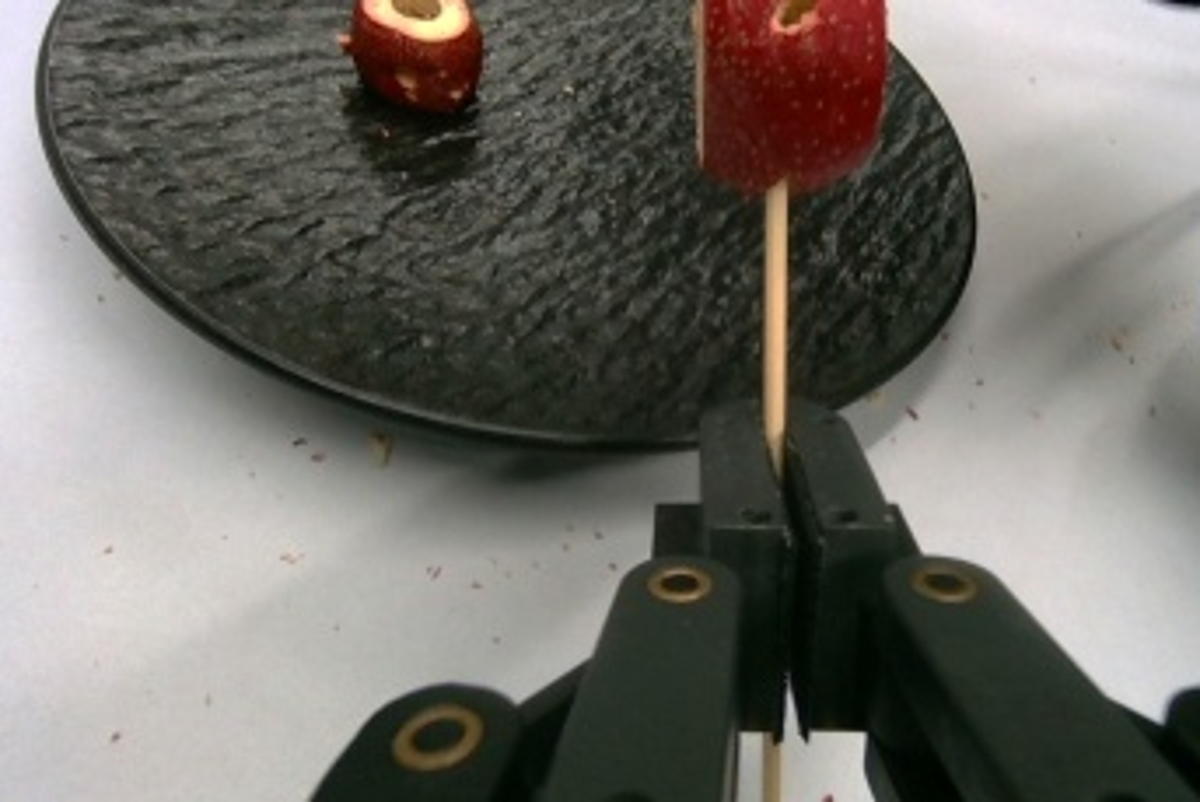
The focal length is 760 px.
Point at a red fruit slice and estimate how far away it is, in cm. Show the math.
Location: (414, 43)
Opposite edges: (355, 56), (481, 56)
Size in the image = 481 - 355 = 126 px
True size ≈ 2.8 cm
Depth = focal length × true size / size in the image = 760 × 2.8 / 126 = 16.9 cm
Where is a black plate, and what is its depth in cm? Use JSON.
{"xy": [481, 267], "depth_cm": 15.6}
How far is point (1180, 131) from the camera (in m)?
0.294
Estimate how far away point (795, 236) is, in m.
0.186
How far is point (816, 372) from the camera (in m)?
0.150
